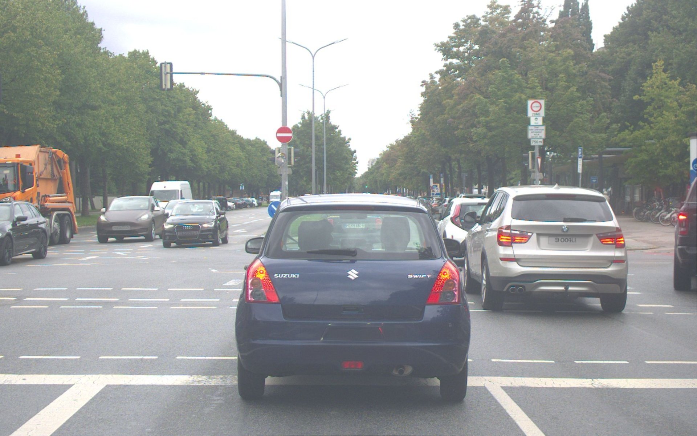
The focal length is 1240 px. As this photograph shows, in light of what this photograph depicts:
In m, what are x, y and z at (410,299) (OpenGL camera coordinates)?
(0.43, -0.57, -8.26)

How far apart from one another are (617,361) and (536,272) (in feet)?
12.0

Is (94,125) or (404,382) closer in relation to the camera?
(404,382)

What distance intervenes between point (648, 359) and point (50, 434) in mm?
6090

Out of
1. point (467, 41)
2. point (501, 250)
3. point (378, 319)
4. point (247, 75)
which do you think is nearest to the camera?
point (378, 319)

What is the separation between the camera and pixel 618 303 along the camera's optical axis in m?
16.2

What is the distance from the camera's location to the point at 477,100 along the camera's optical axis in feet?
229

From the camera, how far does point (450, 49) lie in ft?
259

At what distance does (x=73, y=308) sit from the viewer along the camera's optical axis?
16271 millimetres

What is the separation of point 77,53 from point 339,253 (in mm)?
55063

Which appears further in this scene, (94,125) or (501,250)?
(94,125)

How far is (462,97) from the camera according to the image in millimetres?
76697

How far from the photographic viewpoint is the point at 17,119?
55709 millimetres

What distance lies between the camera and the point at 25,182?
127 feet

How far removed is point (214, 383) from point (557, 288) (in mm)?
6455

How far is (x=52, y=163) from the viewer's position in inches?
1666

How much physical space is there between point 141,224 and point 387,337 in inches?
1407

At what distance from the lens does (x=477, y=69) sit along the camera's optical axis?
78.2 metres

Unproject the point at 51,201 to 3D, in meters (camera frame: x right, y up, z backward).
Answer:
(-9.56, 0.41, -40.29)

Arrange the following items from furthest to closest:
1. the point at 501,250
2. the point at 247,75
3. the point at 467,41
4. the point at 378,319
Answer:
the point at 467,41, the point at 247,75, the point at 501,250, the point at 378,319

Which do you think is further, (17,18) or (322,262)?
(17,18)

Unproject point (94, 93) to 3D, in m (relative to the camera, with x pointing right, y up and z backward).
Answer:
(-12.57, 5.93, -62.12)

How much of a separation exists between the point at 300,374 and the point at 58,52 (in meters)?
48.0
